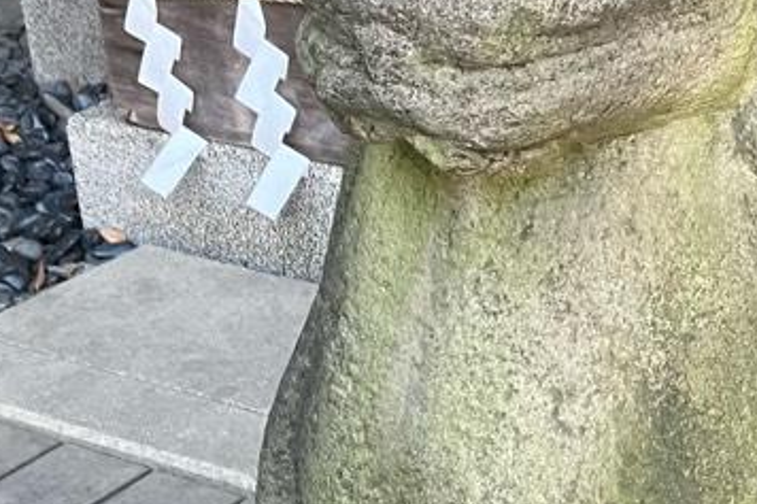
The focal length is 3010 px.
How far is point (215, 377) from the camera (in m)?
2.488
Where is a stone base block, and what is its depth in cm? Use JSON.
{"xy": [198, 198], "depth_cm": 276.9}
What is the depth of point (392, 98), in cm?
133.1
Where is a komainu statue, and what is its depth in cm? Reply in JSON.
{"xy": [679, 445], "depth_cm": 140.2}
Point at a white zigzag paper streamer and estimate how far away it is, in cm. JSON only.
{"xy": [266, 109], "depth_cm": 266.3}
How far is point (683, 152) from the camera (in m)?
1.378
